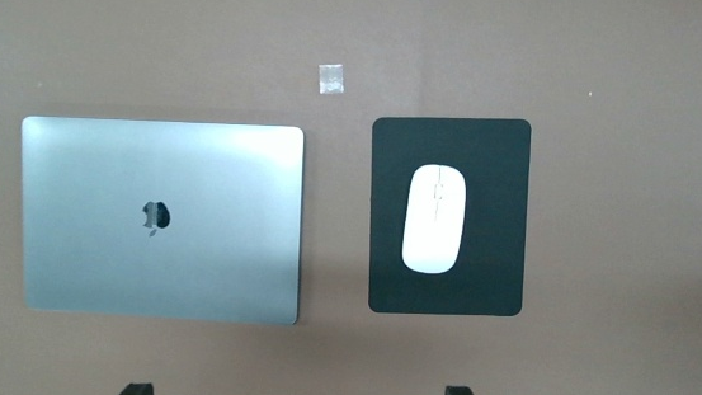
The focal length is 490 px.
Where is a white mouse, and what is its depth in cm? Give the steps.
Location: (436, 206)
Edges: (428, 273), (441, 165)
Size in the image = √((441 - 428)² + (273 - 165)²) = 109 px
Physical size ≈ 11.5 cm
Depth = focal length · physical size / size in the image = 490 · 11.5 / 109 = 51.7 cm
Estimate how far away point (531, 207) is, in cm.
51.2
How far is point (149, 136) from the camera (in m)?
0.516
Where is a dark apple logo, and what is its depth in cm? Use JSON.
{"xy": [156, 212], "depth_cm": 52.4}
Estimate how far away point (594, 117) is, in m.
0.500
